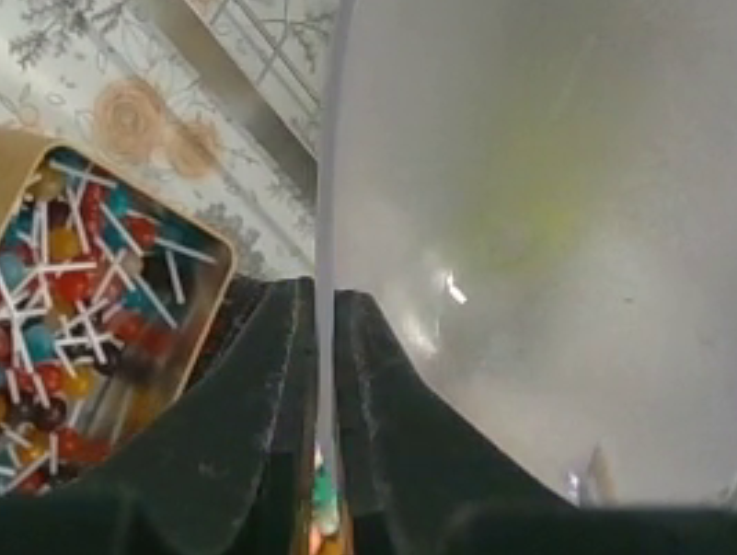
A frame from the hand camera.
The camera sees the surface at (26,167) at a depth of 15.4 in.
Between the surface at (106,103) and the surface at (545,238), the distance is 13.9 in.
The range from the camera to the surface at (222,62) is 16.6 in.
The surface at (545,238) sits 5.8 in from the camera.
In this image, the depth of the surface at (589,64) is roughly 5.7 in.
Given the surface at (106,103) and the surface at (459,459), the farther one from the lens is the surface at (106,103).
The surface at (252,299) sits 20.6 in from the camera.
